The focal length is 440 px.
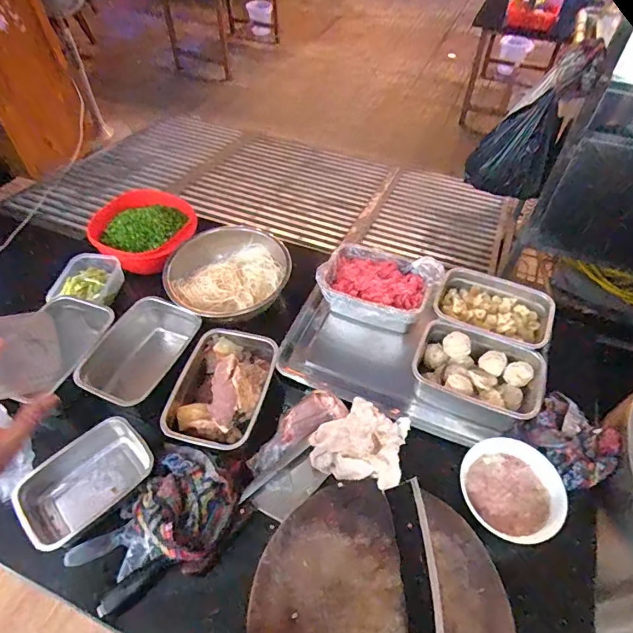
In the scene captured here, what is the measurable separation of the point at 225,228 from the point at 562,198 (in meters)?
1.214

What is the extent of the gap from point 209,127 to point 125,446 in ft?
7.103

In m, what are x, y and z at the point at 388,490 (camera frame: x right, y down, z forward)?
(0.108, 0.261, 0.656)

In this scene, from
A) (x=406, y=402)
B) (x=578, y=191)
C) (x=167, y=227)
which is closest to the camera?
(x=406, y=402)

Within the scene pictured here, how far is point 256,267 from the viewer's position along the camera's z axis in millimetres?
921

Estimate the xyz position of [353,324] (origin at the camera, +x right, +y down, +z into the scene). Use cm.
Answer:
(7.6, 1.5, 89.6)

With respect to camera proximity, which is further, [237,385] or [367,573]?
[237,385]

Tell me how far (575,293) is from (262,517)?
1.608m

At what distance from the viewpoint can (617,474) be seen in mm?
654

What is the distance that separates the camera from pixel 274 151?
255.6cm

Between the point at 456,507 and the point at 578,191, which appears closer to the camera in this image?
the point at 456,507

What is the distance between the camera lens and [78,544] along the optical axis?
2.100 feet

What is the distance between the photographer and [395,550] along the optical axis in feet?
1.998

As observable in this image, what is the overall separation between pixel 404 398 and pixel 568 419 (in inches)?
10.73

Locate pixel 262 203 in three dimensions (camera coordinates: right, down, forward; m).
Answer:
(-0.283, -0.591, 2.274)

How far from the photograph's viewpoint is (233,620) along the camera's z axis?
601 mm

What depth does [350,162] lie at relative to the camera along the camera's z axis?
252.2 cm

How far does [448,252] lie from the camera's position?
2.095 meters

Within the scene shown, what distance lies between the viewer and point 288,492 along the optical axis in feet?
2.256

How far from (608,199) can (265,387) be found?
142.2 cm

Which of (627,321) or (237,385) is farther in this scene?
(627,321)

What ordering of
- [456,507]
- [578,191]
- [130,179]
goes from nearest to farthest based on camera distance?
[456,507] → [578,191] → [130,179]

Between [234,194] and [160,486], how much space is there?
1.852 m
